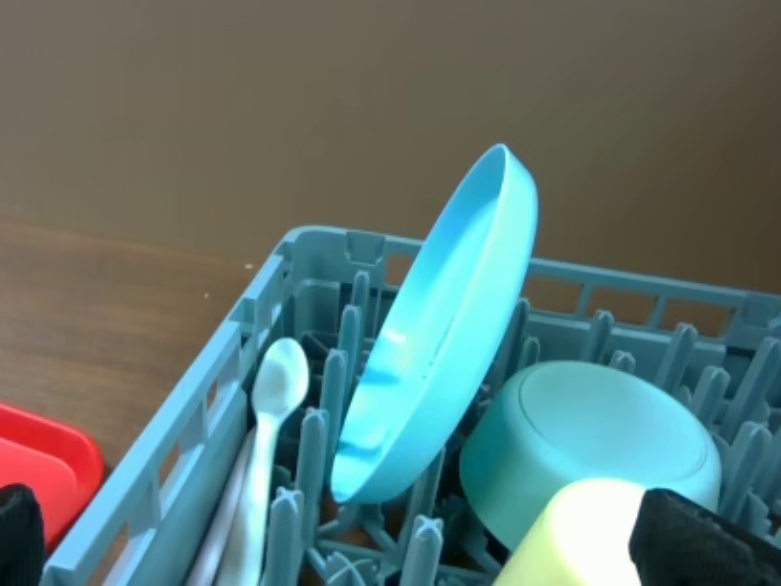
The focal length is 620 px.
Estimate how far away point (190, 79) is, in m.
0.59
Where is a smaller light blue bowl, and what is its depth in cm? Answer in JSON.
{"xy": [580, 422], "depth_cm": 27.8}
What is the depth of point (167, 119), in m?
0.61
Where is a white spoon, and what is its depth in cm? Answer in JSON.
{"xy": [282, 378], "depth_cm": 36.0}
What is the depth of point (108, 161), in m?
0.64
